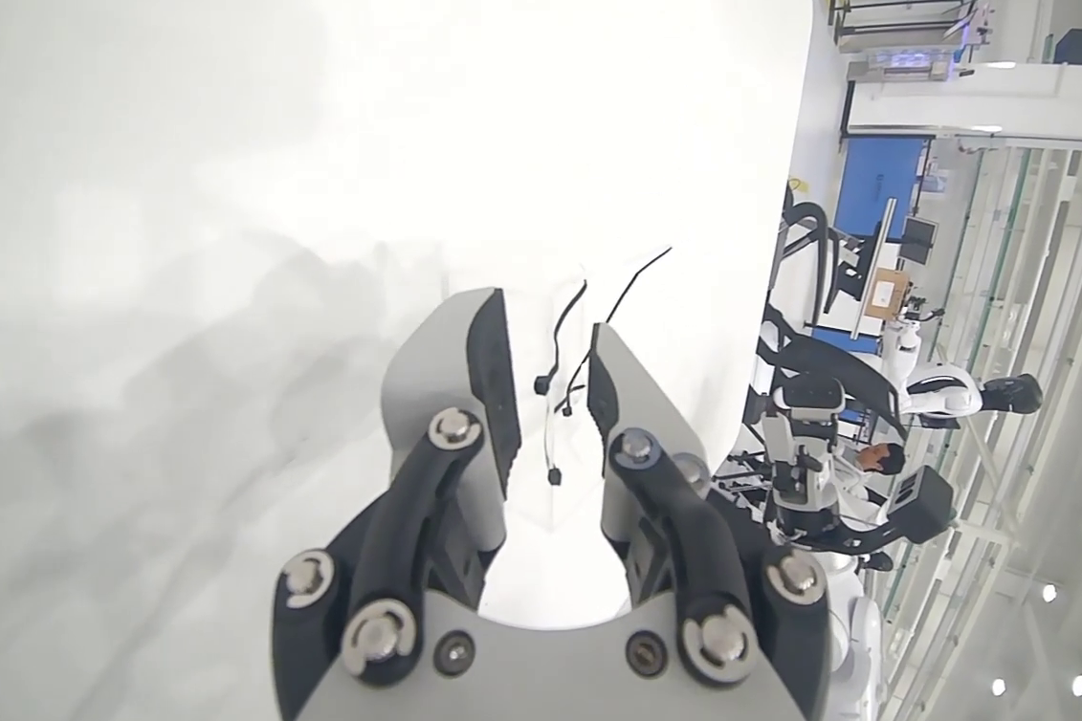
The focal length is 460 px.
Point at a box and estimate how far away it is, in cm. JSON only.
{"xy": [889, 288], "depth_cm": 226.3}
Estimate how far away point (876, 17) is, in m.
3.779
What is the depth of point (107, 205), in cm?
7.9
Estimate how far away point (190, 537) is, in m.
0.103
